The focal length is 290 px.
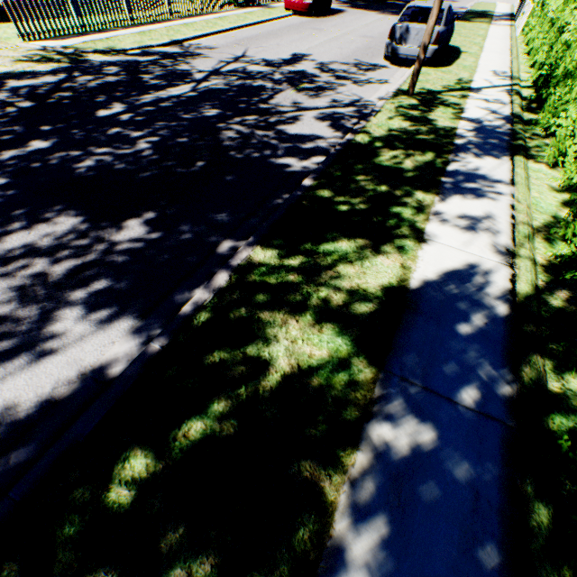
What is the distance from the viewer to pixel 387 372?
8.97ft

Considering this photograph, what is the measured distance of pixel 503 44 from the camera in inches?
556

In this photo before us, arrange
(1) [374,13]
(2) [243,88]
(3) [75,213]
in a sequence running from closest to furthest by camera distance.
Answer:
(3) [75,213] < (2) [243,88] < (1) [374,13]

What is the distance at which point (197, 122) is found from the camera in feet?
21.5

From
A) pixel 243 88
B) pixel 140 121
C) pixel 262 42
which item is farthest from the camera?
pixel 262 42

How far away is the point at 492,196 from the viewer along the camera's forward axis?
4.88 meters

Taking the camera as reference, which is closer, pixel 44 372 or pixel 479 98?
pixel 44 372

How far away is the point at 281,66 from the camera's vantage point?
995 centimetres

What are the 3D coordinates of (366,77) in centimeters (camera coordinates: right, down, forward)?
(259, -698, 957)

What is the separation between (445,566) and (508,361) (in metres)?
1.88

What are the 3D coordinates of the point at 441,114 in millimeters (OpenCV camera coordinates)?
(3896, -4448, 7355)

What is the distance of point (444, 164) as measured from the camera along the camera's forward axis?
5.55m

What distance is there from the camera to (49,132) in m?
5.82

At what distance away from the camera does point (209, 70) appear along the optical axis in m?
9.17

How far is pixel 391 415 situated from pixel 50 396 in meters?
3.00

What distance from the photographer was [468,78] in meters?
9.67

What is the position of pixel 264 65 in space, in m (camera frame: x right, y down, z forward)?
(-0.82, -7.67, 9.91)

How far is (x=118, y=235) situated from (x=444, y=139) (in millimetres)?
6736

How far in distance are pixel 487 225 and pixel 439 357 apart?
2649 mm

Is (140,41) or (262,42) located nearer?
(140,41)

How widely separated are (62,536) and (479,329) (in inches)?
154

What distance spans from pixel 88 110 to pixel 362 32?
48.8 feet

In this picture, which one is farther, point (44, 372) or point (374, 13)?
point (374, 13)
